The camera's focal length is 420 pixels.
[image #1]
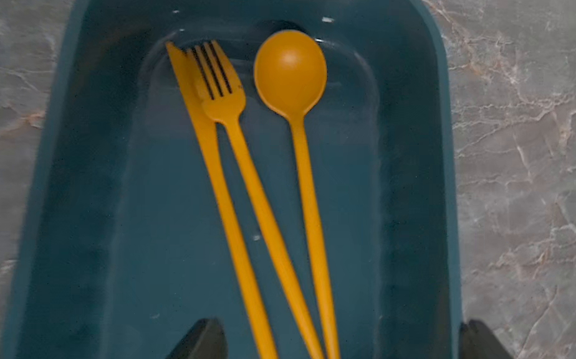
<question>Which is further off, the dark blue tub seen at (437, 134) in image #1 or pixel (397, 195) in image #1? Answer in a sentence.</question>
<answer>That would be pixel (397, 195) in image #1.</answer>
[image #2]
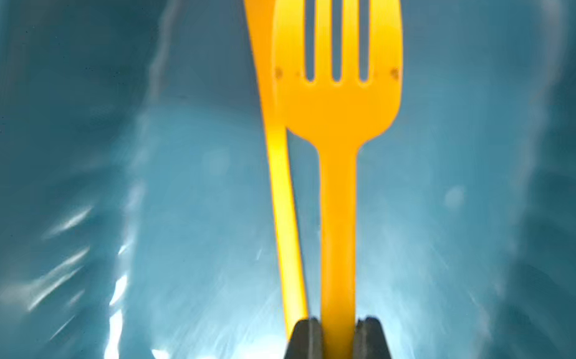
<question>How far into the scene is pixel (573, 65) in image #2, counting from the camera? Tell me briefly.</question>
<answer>12.4 cm from the camera.</answer>
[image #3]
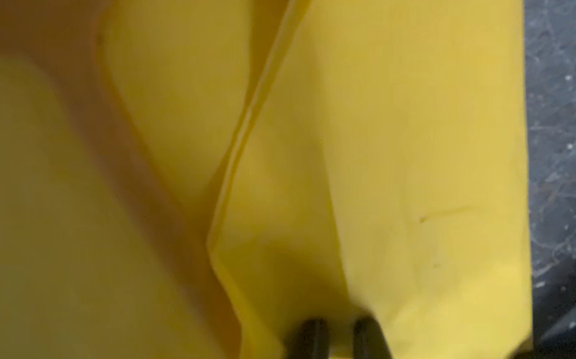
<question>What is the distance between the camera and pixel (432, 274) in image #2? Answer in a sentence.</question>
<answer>I'd estimate 15.5 cm.</answer>
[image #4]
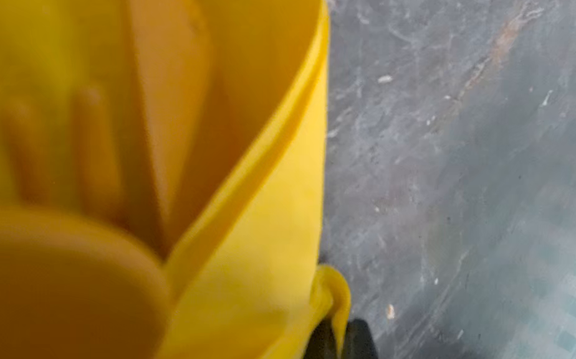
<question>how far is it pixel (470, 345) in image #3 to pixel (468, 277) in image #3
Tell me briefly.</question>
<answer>approx 2.0 cm</answer>
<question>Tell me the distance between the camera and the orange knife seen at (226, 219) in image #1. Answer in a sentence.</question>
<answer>Its depth is about 22.4 cm.</answer>
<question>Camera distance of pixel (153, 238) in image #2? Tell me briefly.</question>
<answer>15.8 cm.</answer>
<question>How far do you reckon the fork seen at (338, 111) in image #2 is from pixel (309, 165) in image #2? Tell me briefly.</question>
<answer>Roughly 6.4 cm in a straight line.</answer>
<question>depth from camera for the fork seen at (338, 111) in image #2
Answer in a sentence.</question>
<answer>It's about 8.5 cm away.</answer>
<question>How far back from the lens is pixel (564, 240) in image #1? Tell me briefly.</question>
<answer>Around 25.7 cm.</answer>
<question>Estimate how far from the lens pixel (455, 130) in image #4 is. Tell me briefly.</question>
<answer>Somewhere near 11.3 cm.</answer>
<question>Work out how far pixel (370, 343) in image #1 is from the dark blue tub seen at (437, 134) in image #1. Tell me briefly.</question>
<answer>Just about 11.1 cm.</answer>
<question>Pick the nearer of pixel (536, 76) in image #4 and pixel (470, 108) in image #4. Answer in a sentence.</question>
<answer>Pretty sure it's pixel (470, 108) in image #4.</answer>
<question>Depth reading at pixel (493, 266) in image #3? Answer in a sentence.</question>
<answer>The camera is 10.5 cm from pixel (493, 266) in image #3.</answer>
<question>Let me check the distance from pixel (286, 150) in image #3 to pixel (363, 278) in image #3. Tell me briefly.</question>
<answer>Looks like 3.4 cm.</answer>
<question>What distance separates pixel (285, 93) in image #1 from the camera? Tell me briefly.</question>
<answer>Close to 22.7 cm.</answer>
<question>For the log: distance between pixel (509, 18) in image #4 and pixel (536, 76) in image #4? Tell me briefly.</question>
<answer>Looks like 3.7 cm.</answer>
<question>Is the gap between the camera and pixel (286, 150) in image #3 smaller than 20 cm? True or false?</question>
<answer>True.</answer>
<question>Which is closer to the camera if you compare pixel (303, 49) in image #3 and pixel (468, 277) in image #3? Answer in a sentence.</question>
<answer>I'd say pixel (303, 49) in image #3.</answer>
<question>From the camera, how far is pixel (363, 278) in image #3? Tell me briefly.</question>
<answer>9.4 cm or so.</answer>
